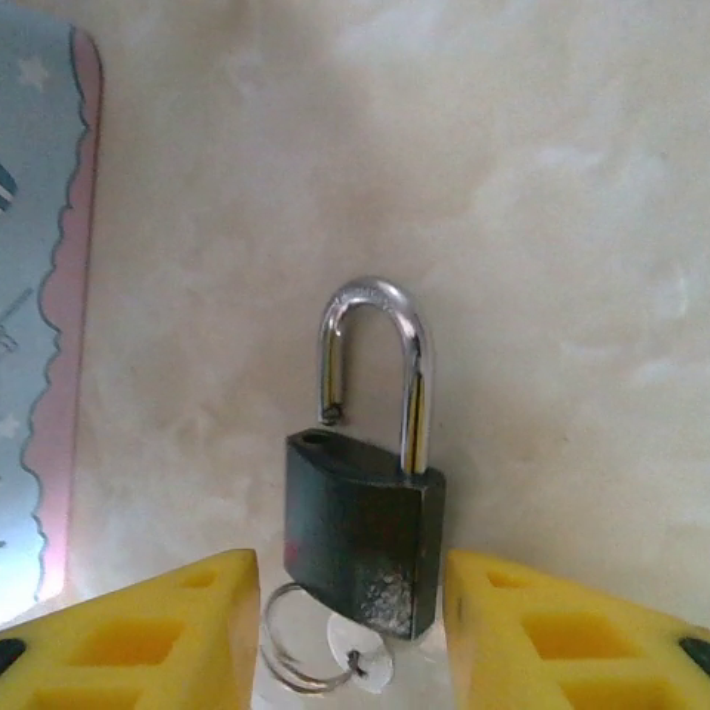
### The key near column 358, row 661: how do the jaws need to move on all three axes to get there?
Right 0.2 cm, down 3.6 cm, forward 1.2 cm

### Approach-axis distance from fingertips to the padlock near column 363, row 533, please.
0.6 cm

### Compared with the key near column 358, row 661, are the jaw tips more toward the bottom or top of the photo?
Top

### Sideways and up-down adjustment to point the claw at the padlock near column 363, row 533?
Right 0.2 cm, up 0.5 cm

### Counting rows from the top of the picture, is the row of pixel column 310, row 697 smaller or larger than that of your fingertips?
Larger

